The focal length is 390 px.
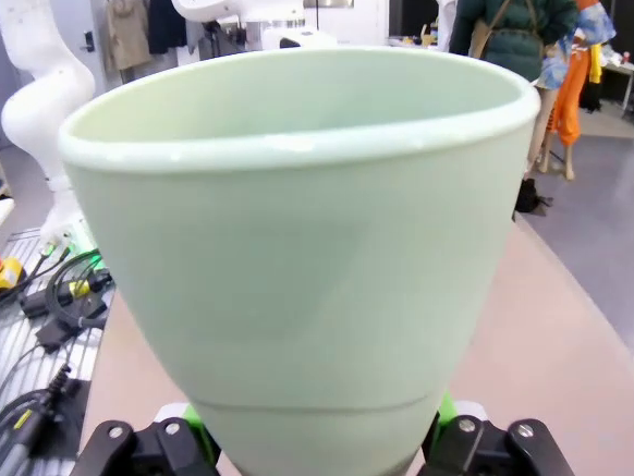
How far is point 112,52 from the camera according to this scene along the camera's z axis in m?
3.082

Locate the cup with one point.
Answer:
[309, 253]

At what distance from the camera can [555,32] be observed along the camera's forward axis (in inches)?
58.86

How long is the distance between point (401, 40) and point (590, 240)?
7.105 ft

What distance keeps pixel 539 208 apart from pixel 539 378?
217.7 cm

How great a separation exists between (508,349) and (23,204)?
3357 millimetres

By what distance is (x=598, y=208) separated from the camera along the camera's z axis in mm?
2174

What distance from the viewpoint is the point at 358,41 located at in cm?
374.6

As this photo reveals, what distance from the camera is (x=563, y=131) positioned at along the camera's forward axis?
7.705ft

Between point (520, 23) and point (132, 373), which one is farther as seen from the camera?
point (520, 23)

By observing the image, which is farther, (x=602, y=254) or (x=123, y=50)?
(x=123, y=50)

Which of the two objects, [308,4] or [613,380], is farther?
[308,4]

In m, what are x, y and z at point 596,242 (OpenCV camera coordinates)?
(1.620, 0.009, 1.895)

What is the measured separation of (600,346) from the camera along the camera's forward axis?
14.55 inches

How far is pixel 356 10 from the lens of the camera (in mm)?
3550

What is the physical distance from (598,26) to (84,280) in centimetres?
231.8

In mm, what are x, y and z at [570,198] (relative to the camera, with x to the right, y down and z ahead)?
(1698, -279, 2272)

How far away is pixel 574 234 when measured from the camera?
1.956 metres
